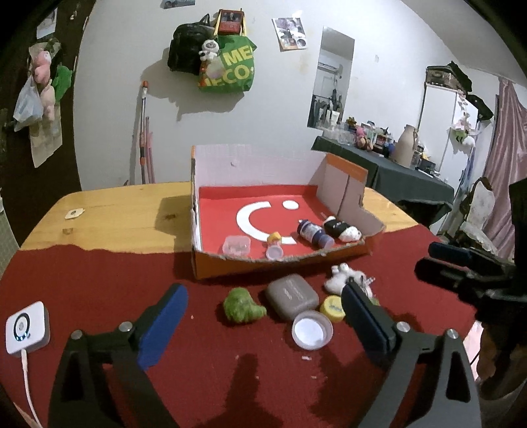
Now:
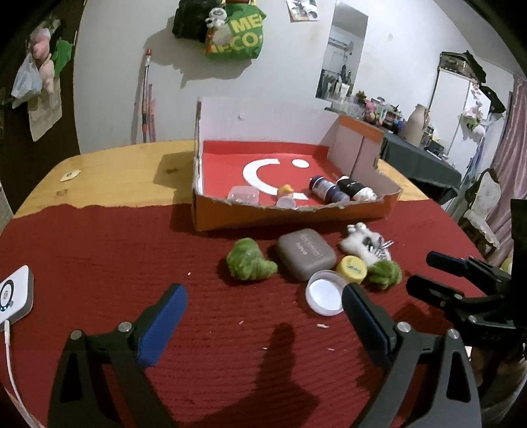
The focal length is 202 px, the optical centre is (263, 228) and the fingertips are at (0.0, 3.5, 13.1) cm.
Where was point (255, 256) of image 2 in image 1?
[247, 303]
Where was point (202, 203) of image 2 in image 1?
[200, 257]
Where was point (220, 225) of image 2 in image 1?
[217, 275]
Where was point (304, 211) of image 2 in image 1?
[289, 261]
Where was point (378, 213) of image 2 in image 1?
[363, 250]
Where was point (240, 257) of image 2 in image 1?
[234, 305]
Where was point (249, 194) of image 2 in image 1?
[241, 244]
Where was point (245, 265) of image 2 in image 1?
[239, 311]
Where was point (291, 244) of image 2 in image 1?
[279, 290]
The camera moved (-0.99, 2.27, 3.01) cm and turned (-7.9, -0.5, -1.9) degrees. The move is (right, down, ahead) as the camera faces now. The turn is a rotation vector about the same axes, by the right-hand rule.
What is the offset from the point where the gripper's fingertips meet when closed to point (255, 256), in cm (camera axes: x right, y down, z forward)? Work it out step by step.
Match in image 1: (247, 303)
Lens distortion: too large to triangulate
Estimated depth ≈ 16.1 cm
Right of the camera = (x - centre x) × depth / focal length = (255 - 263) × 16.1 / 202 = -0.6 cm
Down from the camera = (y - centre y) × depth / focal length = (256 - 228) × 16.1 / 202 = 2.2 cm
From the fingertips = (right, down, depth) - fingertips = (-0.6, 2.2, 16.1) - (0.0, 3.5, 13.1) = (-0.6, -1.3, 3.0) cm
Is that point where the fingertips would close? no
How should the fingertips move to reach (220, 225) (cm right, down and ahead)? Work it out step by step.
Match in image 1: (217, 275)
Lens distortion: too large to triangulate
Estimated depth ≈ 19.7 cm
Right of the camera = (x - centre x) × depth / focal length = (220 - 263) × 19.7 / 202 = -4.2 cm
Down from the camera = (y - centre y) × depth / focal length = (225 - 228) × 19.7 / 202 = -0.3 cm
From the fingertips = (right, down, depth) - fingertips = (-4.2, -0.3, 19.7) - (0.0, 3.5, 13.1) = (-4.2, -3.8, 6.6) cm
Is that point where the fingertips would close? no
